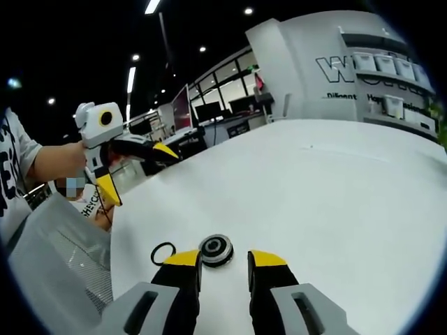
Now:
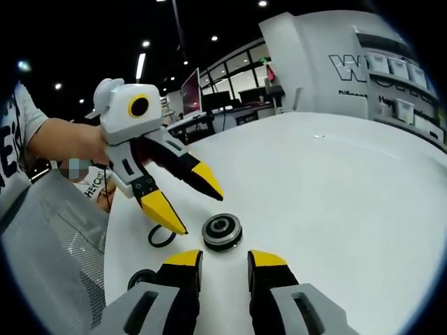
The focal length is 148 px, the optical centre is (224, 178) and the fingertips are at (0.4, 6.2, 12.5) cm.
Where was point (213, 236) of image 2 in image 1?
[208, 256]
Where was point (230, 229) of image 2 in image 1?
[222, 249]
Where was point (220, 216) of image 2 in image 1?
[213, 236]
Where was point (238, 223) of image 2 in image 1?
[229, 243]
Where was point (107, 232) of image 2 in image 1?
[110, 250]
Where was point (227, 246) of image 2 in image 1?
[220, 263]
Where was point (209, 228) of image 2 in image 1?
[204, 248]
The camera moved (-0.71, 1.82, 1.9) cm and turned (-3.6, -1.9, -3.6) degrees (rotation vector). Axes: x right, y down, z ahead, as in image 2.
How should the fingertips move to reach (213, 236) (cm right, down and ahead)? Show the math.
Match in image 1: (208, 256)
Lens distortion: small
Without the rotation = (208, 256) rotated by (3.6, 1.9, 3.6) degrees = (209, 243)
Parallax in y = 243 - 236 = 7 px, too small to triangulate
Estimated depth ≈ 13.9 cm
Right of the camera ≈ -1.1 cm
Down from the camera ≈ 5.8 cm
Offset = (right, down, depth) - fingertips = (-1.1, 5.8, 13.9) - (0.4, 6.2, 12.5) = (-1.5, -0.4, 1.4) cm
Would the fingertips close on that exact spot? maybe
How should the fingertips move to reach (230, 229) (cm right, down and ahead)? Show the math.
Match in image 1: (222, 249)
Lens distortion: small
Without the rotation = (222, 249) rotated by (3.6, 1.9, 3.6) degrees = (223, 238)
Parallax in y = 238 - 229 = 9 px, too small to triangulate
Estimated depth ≈ 14.1 cm
Right of the camera ≈ 0.5 cm
Down from the camera ≈ 5.1 cm
Offset = (right, down, depth) - fingertips = (0.5, 5.1, 14.1) - (0.4, 6.2, 12.5) = (0.1, -1.1, 1.6) cm
Would the fingertips close on that exact spot? no
